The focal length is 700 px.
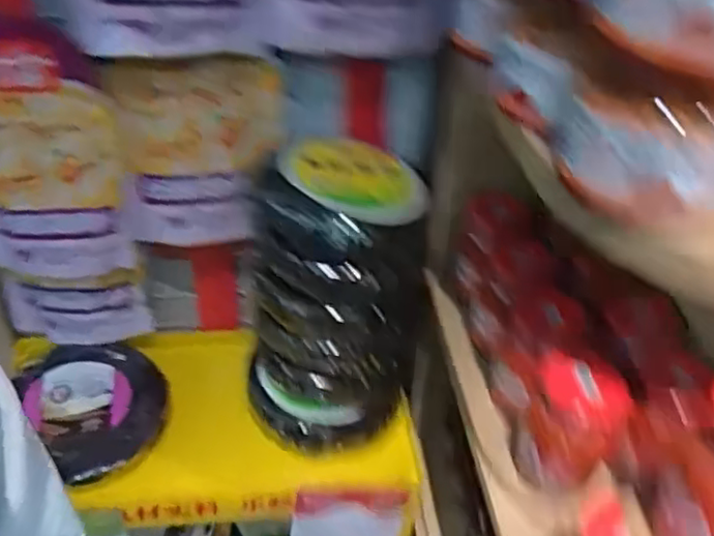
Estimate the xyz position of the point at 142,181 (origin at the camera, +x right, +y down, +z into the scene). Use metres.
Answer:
(-0.257, -0.103, 0.843)

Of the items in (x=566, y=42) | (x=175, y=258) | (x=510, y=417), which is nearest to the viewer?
(x=566, y=42)

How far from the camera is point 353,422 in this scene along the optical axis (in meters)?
0.891

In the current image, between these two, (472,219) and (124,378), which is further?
(124,378)

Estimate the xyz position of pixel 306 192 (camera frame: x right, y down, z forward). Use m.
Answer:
(-0.053, -0.079, 0.741)

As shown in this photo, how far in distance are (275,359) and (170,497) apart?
0.205 metres

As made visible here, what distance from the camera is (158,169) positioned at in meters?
0.846

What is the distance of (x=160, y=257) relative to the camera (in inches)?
38.33

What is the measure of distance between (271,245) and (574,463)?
389 mm

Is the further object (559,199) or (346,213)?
(346,213)

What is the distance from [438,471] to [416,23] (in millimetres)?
632

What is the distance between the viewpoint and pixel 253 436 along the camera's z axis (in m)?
1.000

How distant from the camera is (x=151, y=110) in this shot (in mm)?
818

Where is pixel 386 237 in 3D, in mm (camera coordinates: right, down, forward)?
(33, -34, 789)

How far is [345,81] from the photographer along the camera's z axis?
2.720ft

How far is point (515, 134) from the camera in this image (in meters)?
0.537

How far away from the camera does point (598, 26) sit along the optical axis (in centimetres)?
39.4

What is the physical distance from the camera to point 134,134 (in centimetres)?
83.1

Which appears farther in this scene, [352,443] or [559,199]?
[352,443]

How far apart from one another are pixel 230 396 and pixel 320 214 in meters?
0.400

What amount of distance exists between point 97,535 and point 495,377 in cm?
51.9

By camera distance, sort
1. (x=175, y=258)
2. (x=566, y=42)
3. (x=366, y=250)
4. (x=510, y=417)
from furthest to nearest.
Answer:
(x=175, y=258) → (x=366, y=250) → (x=510, y=417) → (x=566, y=42)

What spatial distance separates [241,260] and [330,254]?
32.2cm
